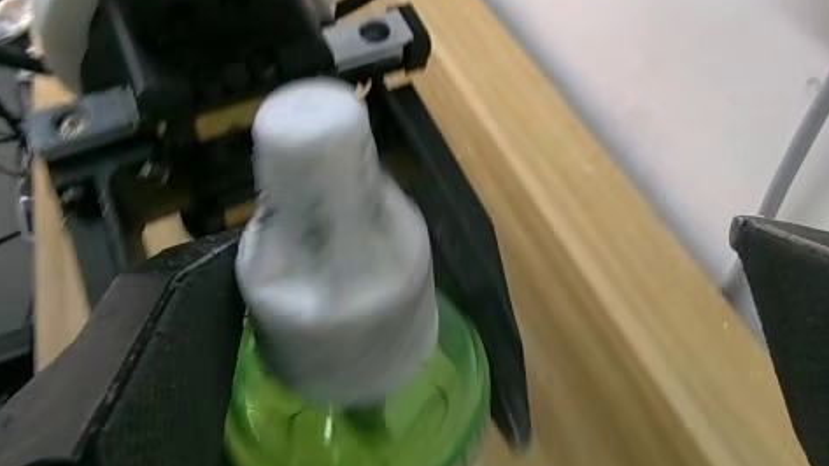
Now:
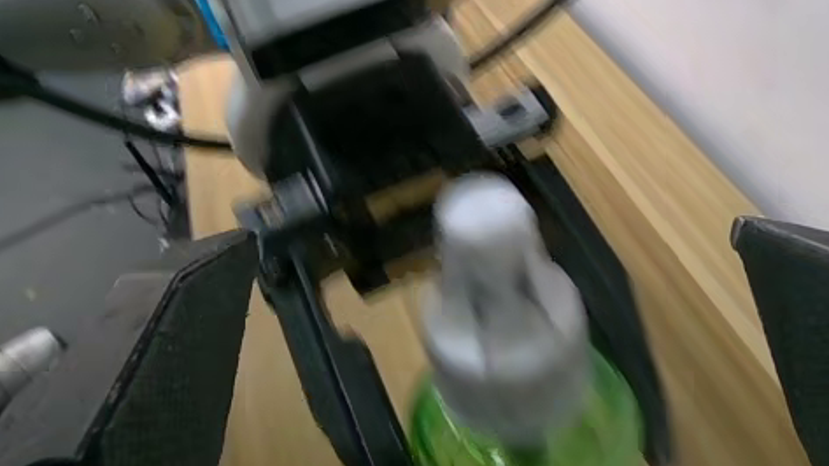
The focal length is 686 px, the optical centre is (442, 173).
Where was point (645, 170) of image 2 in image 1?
[529, 143]
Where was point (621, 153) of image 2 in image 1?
[505, 123]
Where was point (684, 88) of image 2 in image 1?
[573, 63]
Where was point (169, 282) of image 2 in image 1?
on the gripper
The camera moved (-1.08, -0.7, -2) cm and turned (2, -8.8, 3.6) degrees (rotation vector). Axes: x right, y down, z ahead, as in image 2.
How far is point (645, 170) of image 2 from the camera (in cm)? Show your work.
Match in image 1: (529, 143)
Lens distortion: small
Without the rotation = (529, 143) rotated by (-2, 8.8, -3.6) degrees = (637, 157)
Disparity in y = 157 - 170 = -13 px
Pixels from centre = 157 - 173 = -16 px
Depth = (focal length * move down - pixels from centre * move ahead) / disparity = (686 * (-0.7) - (-16) * (-2)) / (-13) = (-480.2 - 32) / (-13) = -512.2 / (-13) = 39.4 cm
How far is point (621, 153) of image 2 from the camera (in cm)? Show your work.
Match in image 1: (505, 123)
Lens distortion: small
Without the rotation = (505, 123) rotated by (-2, 8.8, -3.6) degrees = (611, 139)
Disparity in y = 139 - 153 = -14 px
Pixels from centre = 139 - 173 = -34 px
Depth = (focal length * move down - pixels from centre * move ahead) / disparity = (686 * (-0.7) - (-34) * (-2)) / (-14) = (-480.2 - 68) / (-14) = -548.2 / (-14) = 39.2 cm
